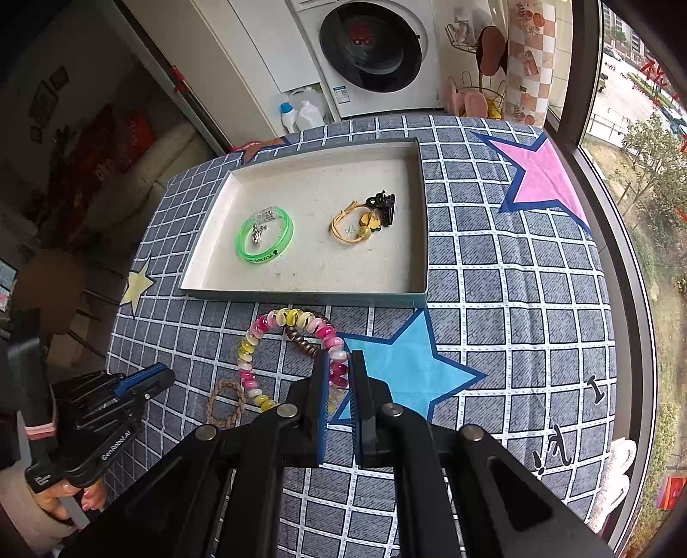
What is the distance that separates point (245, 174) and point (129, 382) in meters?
0.34

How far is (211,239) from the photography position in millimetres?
348

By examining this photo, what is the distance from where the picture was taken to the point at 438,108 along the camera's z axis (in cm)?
110.4

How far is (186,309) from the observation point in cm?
32.8

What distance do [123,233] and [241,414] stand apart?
62.56 inches

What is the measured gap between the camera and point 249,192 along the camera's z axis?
377 millimetres

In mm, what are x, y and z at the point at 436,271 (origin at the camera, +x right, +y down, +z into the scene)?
(98, -21, 245)

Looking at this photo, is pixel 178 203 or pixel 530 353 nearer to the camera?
pixel 530 353

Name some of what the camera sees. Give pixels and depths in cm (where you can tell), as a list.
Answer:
- black clip [387, 209]: 26.9 cm
- washing machine [369, 47]
- shallow tray [301, 296]: 24.9 cm
- green bangle [265, 239]
- braided brown bracelet [226, 401]

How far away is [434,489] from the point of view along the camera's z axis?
0.04m

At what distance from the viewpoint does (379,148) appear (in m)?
0.30

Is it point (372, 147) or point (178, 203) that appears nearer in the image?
point (372, 147)

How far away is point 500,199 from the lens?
25.0 centimetres

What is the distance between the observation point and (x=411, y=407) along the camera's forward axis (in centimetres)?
20.5

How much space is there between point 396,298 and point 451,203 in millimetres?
142

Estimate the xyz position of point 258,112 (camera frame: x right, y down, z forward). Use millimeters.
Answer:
(-357, -836, 975)

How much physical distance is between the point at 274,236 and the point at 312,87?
1324 millimetres

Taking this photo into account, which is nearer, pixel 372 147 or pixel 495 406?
pixel 495 406
